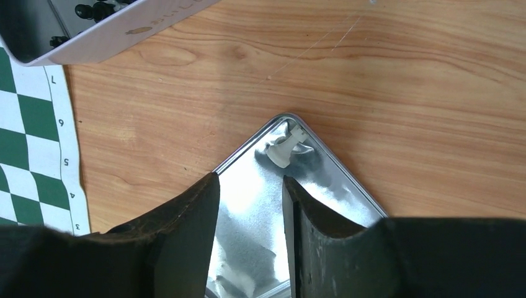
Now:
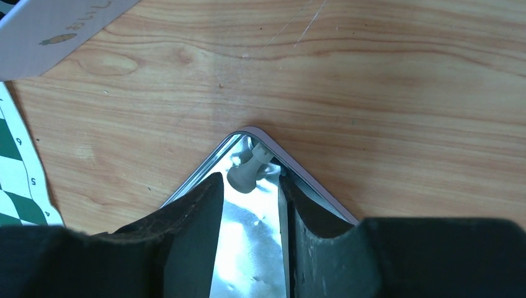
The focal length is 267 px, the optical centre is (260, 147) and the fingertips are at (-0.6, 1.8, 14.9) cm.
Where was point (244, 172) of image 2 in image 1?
[282, 150]
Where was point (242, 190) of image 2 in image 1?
[280, 165]
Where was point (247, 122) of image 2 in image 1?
[286, 109]
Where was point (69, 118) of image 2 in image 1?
[118, 102]
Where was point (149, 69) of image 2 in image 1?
[206, 62]
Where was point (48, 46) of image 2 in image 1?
[128, 36]
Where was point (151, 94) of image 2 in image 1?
[203, 83]
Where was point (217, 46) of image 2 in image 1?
[269, 46]
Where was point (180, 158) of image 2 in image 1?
[221, 139]
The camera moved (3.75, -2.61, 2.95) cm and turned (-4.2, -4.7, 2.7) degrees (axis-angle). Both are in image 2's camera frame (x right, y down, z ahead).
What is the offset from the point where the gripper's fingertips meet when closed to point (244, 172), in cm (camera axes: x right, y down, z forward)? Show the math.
Match in image 1: (282, 150)
Lens distortion: small
With the camera's turn undone = (282, 150) rotated by (4.2, 4.7, -2.7) degrees = (304, 129)
Shift in x = 304 − 244 = 60 px
Pixels from centre = 304 − 260 = 44 px
Depth = (focal length × move right − pixels from centre × move ahead) ÷ shift = (267 × 3.75 − 44 × 2.95) ÷ 60 = (1001.25 − 129.8) ÷ 60 = 871.45 ÷ 60 = 14.5 cm
Right of the camera = (x − centre x) × depth ÷ focal length = (244 − 260) × 14.5 ÷ 267 = -0.9 cm
Down from the camera = (y − centre y) × depth ÷ focal length = (172 − 147) × 14.5 ÷ 267 = 1.4 cm
Offset = (right, down, depth) − fingertips = (-0.9, 1.4, 14.5) − (-0.6, 1.8, 14.9) = (-0.3, -0.4, -0.4) cm
If I closed now, would that point be between the fingertips? yes
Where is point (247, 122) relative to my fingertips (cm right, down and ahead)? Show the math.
Match in image 1: (286, 109)
Lens distortion: small
With the camera's turn undone = (286, 109) rotated by (4.2, 4.7, -2.7) degrees = (307, 86)
Shift in x = 307 − 247 = 60 px
Pixels from centre = 307 − 260 = 47 px
Depth = (focal length × move right − pixels from centre × move ahead) ÷ shift = (267 × 3.75 − 47 × 2.95) ÷ 60 = (1001.25 − 138.65) ÷ 60 = 862.6 ÷ 60 = 14.4 cm
Right of the camera = (x − centre x) × depth ÷ focal length = (247 − 260) × 14.4 ÷ 267 = -0.7 cm
Down from the camera = (y − centre y) × depth ÷ focal length = (122 − 147) × 14.4 ÷ 267 = -1.3 cm
Offset = (right, down, depth) − fingertips = (-0.7, -1.3, 14.4) − (-0.6, 1.8, 14.9) = (-0.1, -3.1, -0.5) cm
If I closed now, would that point be between the fingertips? no
